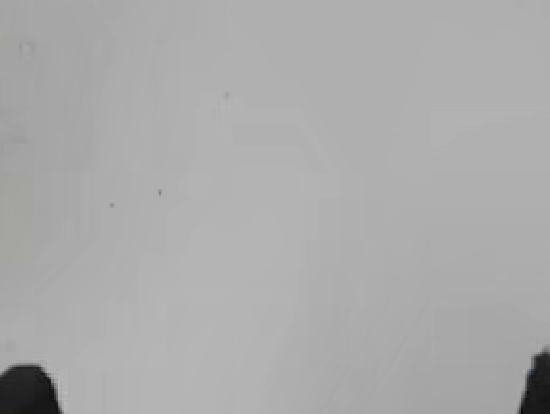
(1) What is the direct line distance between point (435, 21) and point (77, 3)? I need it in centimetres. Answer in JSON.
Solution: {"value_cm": 15.5}
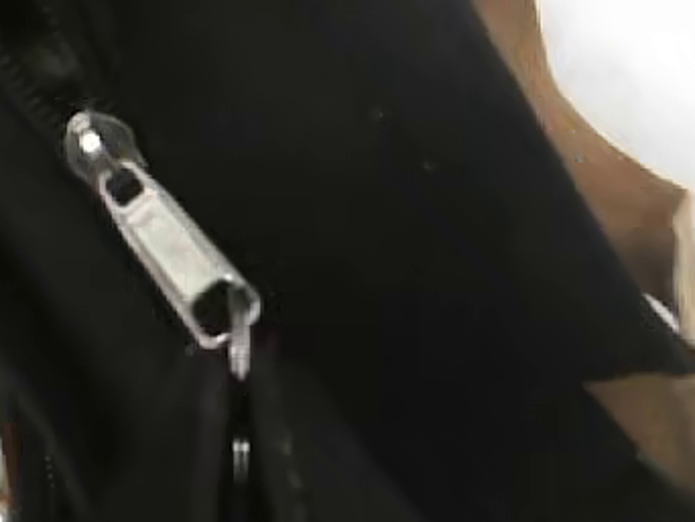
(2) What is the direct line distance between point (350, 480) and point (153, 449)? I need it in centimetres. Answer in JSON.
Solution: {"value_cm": 1.9}
